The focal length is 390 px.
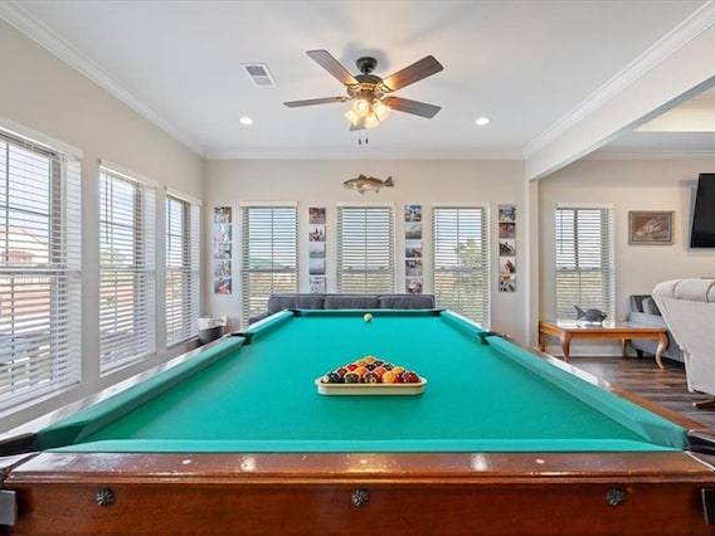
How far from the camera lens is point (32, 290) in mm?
2608

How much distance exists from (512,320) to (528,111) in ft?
9.07

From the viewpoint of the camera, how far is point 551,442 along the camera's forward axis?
81 cm

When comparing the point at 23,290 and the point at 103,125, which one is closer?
the point at 23,290

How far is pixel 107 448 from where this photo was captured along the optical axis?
0.79 metres

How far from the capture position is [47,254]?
2.76 meters

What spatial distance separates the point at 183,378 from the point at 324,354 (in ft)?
2.14

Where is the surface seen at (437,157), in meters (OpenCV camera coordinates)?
(1.11, -1.53, 5.46)

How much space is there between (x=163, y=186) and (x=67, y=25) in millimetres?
1889

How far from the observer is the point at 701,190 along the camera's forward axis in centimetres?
523

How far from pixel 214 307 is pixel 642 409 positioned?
17.2ft

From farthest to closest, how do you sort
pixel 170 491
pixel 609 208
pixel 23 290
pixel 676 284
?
pixel 609 208
pixel 676 284
pixel 23 290
pixel 170 491

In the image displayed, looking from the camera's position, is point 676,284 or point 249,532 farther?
point 676,284

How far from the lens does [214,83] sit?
133 inches

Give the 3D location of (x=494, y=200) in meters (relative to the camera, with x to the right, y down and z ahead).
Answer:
(1.90, -0.93, 5.44)

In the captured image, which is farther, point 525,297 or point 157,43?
point 525,297

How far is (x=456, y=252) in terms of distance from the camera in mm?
5479

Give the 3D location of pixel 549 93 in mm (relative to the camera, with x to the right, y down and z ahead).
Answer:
(1755, -1592, 3584)

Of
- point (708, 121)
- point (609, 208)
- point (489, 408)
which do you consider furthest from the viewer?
point (609, 208)

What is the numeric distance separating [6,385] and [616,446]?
3.11 meters

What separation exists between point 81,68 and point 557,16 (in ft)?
11.1

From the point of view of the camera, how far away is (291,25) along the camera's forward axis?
2.57 m

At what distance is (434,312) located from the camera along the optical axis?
11.2ft
